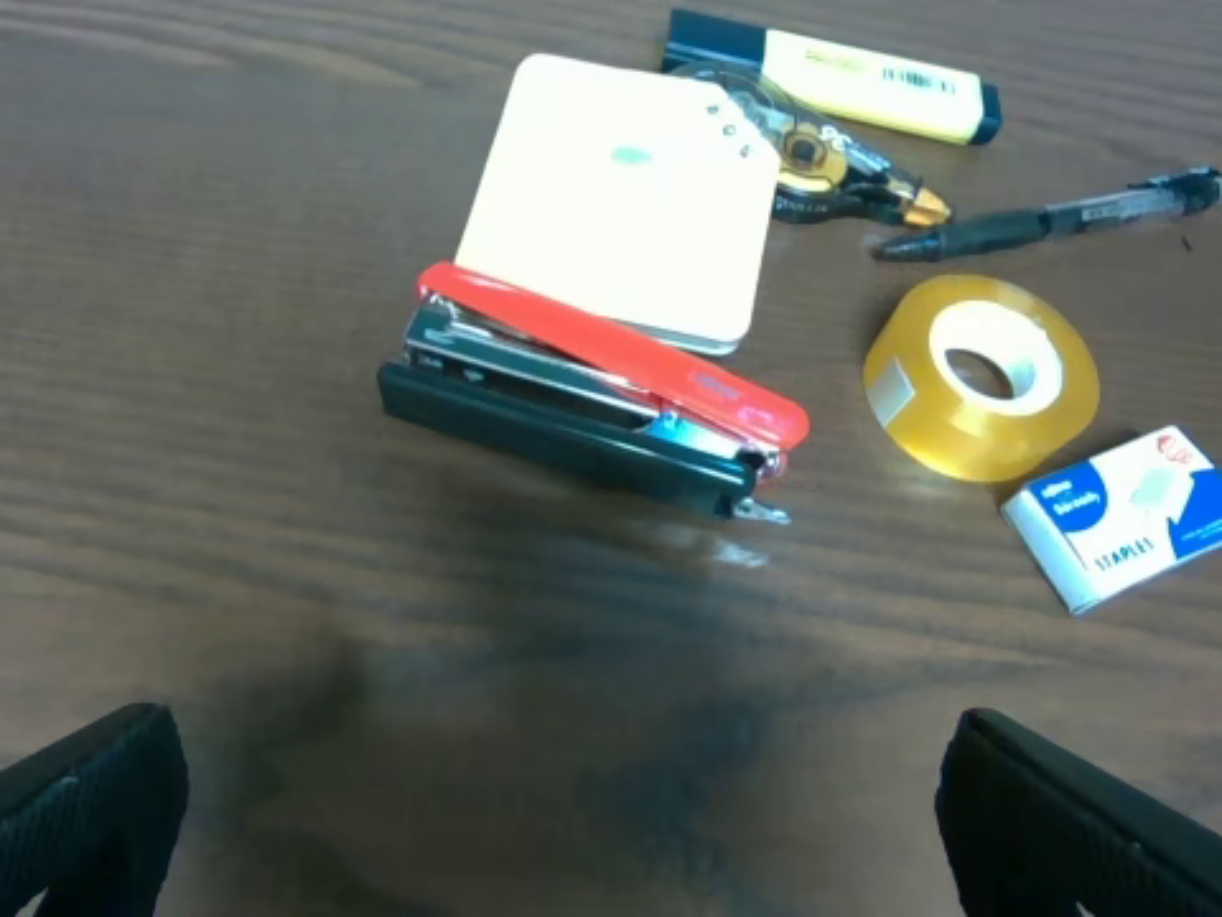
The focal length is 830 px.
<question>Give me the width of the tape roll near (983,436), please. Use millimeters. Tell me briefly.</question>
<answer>The span of the tape roll near (983,436) from edge to edge is 53 mm.</answer>
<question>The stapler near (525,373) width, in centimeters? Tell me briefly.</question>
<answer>The stapler near (525,373) has a width of 3.8 cm.</answer>
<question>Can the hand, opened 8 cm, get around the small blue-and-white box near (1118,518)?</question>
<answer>yep</answer>
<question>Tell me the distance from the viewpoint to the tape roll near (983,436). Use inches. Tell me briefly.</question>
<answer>The tape roll near (983,436) lies at roughly 8.1 in from the camera.</answer>
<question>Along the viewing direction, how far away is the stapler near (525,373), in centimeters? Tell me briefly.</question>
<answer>The stapler near (525,373) lies at roughly 19.8 cm from the camera.</answer>
